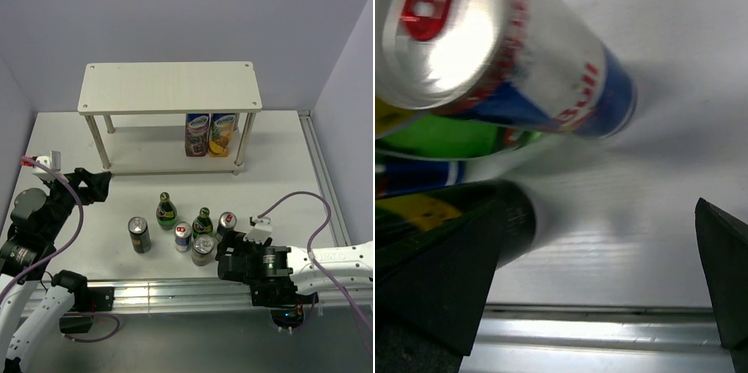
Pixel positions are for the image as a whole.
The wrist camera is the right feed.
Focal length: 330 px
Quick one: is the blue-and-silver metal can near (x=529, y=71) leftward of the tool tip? yes
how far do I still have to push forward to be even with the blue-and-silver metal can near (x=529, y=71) 0.005 m
